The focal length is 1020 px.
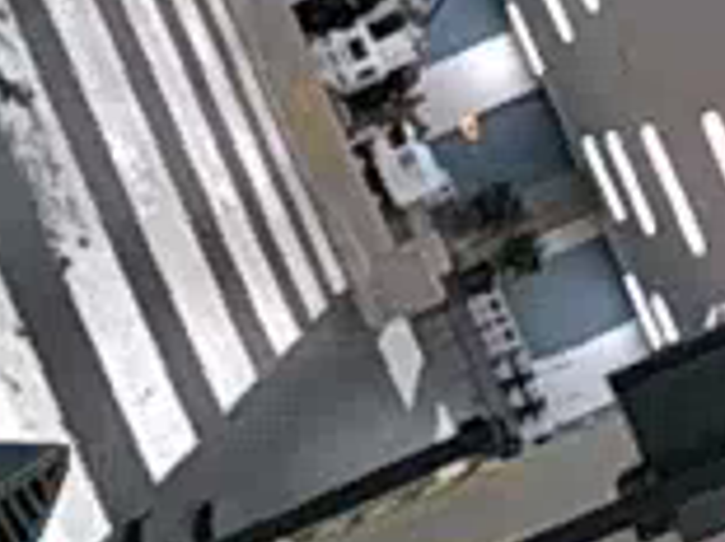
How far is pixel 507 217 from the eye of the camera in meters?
13.017

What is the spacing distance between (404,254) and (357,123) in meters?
2.771

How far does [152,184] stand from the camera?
363.4 centimetres

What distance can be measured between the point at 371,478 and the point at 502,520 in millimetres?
450

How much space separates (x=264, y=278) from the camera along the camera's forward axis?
4.677m

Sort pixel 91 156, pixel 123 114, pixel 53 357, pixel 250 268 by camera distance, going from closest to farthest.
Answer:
pixel 53 357
pixel 91 156
pixel 123 114
pixel 250 268

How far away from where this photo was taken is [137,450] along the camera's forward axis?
2716 mm

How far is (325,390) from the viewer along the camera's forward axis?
498.4 cm

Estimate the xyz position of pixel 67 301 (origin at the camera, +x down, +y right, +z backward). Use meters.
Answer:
(0.071, -0.742, -2.642)

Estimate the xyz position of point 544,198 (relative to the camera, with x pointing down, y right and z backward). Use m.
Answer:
(-0.947, 2.364, -12.925)

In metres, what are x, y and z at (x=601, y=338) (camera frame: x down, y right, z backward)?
(0.854, 3.063, -12.907)

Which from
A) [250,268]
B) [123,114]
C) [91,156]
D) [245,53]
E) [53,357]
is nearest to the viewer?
[53,357]

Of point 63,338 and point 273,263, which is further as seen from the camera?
point 273,263

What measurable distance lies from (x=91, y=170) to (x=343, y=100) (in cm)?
712.2

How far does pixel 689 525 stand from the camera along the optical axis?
1785 mm

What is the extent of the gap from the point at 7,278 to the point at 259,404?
1606mm

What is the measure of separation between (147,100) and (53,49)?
2.524 ft

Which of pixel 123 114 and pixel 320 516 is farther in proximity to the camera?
pixel 123 114

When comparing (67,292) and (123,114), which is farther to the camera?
(123,114)

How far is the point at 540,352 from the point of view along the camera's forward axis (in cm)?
1302.8

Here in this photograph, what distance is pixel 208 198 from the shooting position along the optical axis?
4.267 metres

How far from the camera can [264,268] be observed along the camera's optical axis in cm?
472.8

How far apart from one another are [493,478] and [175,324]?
1117 millimetres
